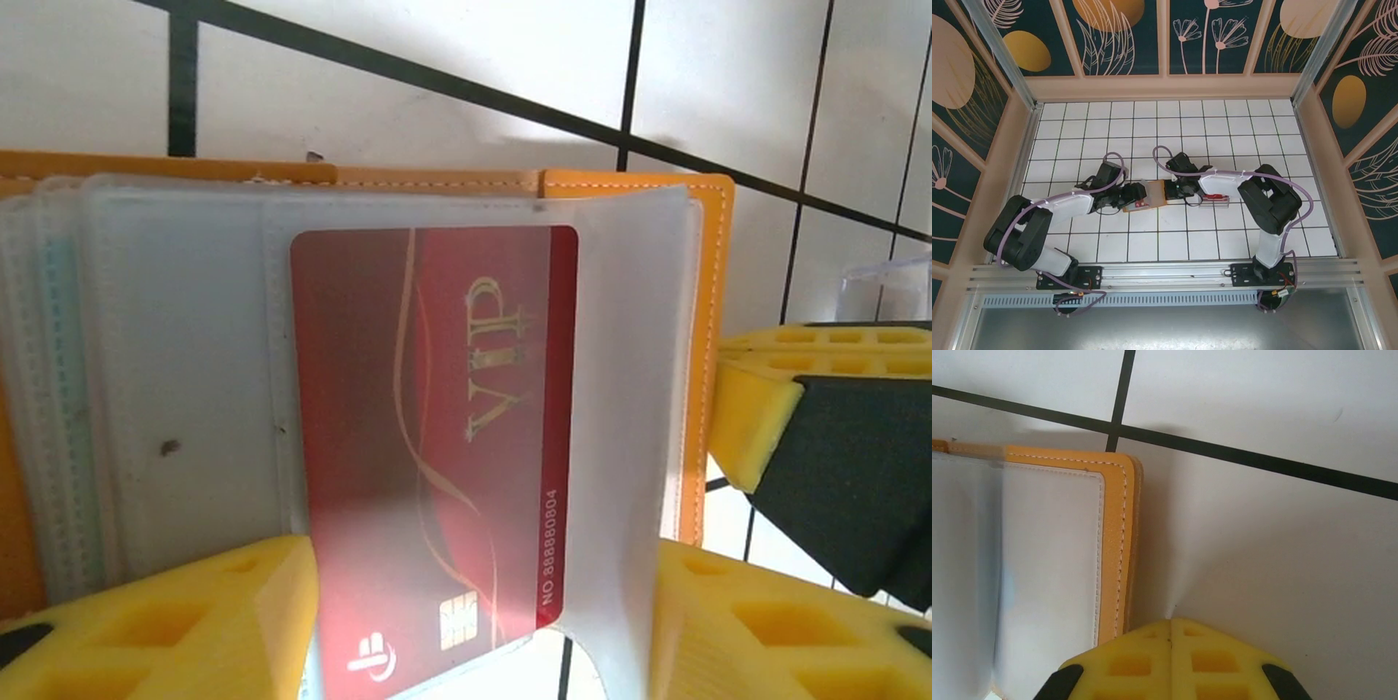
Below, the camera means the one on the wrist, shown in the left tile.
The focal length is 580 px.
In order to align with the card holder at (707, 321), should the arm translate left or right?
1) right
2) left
1)

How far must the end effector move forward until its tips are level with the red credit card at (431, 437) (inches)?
0.4 inches

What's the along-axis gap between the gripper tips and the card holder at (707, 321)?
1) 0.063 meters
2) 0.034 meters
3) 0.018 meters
1)

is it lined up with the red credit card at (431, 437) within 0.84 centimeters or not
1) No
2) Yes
1)

